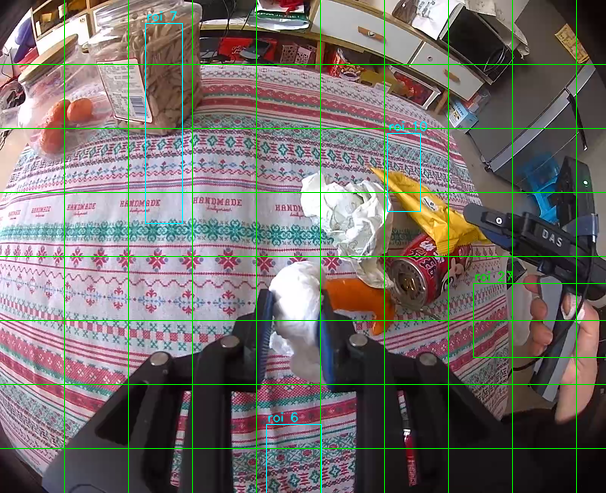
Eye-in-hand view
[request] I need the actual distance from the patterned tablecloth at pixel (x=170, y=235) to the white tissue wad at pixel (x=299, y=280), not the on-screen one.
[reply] 11.4 centimeters.
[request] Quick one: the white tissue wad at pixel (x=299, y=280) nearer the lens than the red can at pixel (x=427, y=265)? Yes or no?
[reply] Yes.
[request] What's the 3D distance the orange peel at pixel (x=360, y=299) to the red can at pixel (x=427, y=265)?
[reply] 6.1 centimeters.
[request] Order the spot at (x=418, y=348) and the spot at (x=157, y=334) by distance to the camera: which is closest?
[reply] The spot at (x=157, y=334).
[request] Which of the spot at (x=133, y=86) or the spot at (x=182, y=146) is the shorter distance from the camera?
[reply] The spot at (x=133, y=86).
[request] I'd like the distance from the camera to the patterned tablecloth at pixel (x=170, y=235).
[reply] 16.3 centimeters.
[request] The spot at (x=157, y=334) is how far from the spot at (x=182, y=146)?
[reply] 16.7 centimeters.
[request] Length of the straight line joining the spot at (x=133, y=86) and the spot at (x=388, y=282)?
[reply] 26.8 centimeters.
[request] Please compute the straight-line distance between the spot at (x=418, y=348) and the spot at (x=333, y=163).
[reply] 20.5 centimeters.
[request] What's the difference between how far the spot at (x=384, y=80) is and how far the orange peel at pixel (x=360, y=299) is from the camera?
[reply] 63.5 centimeters.
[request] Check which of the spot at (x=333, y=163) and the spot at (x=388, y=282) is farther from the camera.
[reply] The spot at (x=333, y=163).
